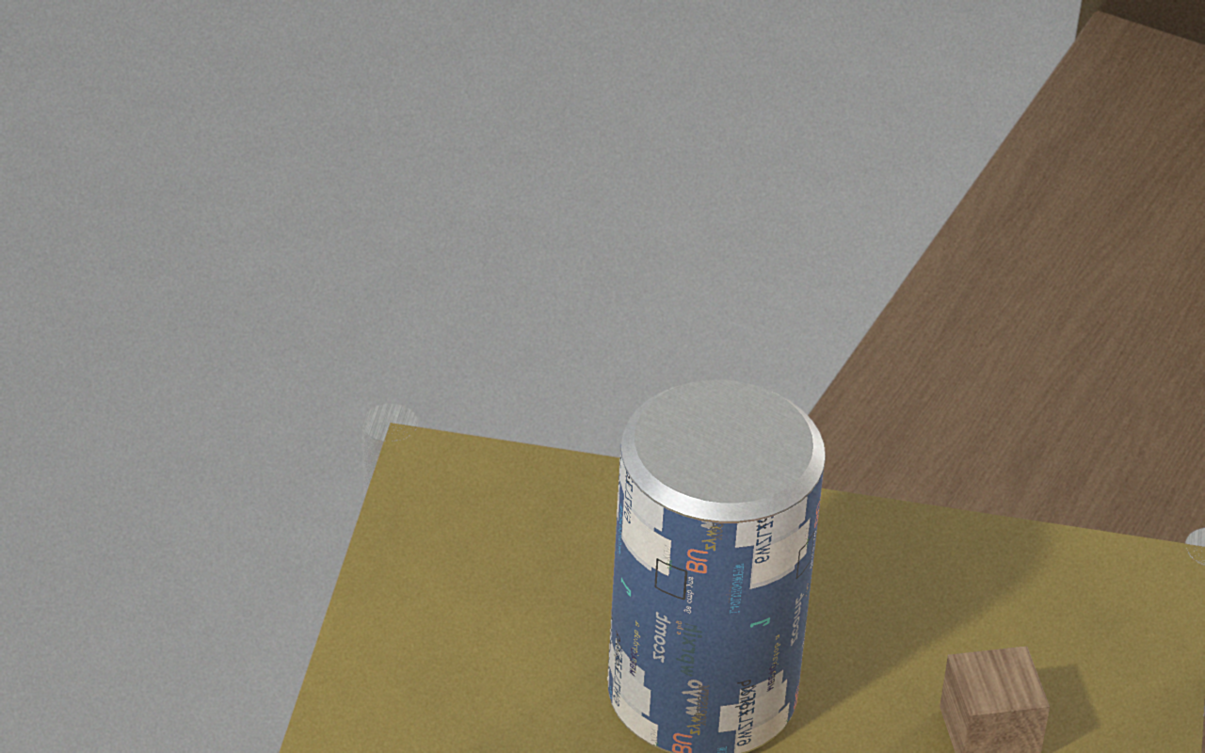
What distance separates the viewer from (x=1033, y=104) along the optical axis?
2032mm

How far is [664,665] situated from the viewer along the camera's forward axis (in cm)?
109.7

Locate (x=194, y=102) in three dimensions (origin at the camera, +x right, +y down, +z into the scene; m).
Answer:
(-0.434, -0.292, 3.510)

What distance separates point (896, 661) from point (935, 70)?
2488mm

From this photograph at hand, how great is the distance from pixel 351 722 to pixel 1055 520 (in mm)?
711

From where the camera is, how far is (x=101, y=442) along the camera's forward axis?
312.0 centimetres

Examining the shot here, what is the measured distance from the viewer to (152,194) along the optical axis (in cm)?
339.4

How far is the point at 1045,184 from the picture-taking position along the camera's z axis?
1.974 metres

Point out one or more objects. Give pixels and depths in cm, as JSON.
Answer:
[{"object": "block", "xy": [994, 702], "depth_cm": 111.3}]

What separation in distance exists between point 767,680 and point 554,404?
2083 millimetres

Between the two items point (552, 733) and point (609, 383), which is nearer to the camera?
point (552, 733)

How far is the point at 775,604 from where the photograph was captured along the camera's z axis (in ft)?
3.542

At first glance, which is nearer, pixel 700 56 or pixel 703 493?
pixel 703 493

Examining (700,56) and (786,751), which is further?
(700,56)

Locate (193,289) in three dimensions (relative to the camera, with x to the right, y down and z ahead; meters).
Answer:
(-0.407, -0.087, 3.287)

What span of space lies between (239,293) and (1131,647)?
219.0 centimetres

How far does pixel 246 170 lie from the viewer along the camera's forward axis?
3428 millimetres

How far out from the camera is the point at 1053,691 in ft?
3.793
